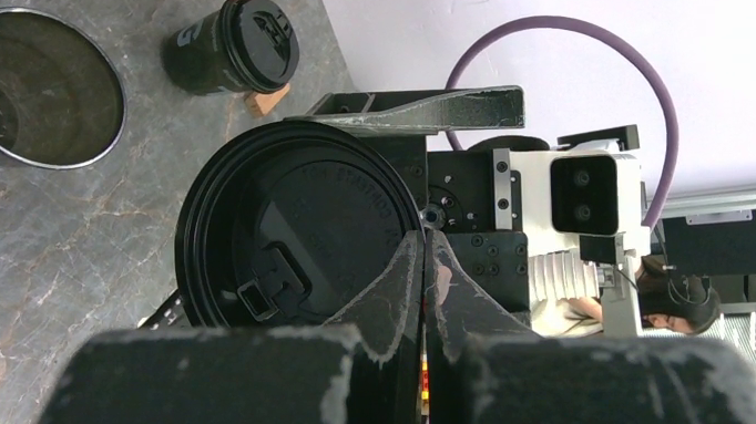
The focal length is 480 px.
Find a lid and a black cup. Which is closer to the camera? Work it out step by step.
Lid: at (299, 216), depth ≈ 18.1 cm
Black cup: at (227, 55), depth ≈ 40.4 cm
Compare the depths: 18.1 < 40.4
Closer to the camera: lid
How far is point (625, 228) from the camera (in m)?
0.241
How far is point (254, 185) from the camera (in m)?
0.180
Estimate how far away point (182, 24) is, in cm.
47.4
